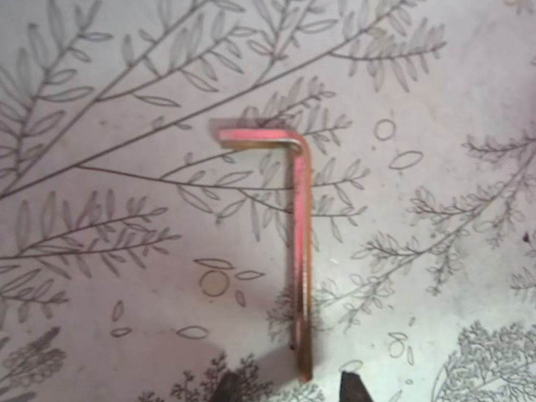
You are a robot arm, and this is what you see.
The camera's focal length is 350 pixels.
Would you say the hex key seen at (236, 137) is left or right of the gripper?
Left, as far as I can tell.
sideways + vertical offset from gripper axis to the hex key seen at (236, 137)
Shift 0.013 metres left and 0.060 metres up.
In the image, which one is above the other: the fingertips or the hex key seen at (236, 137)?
The hex key seen at (236, 137) appears above the fingertips in the image.
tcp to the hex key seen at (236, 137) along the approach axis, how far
0.024 metres more.
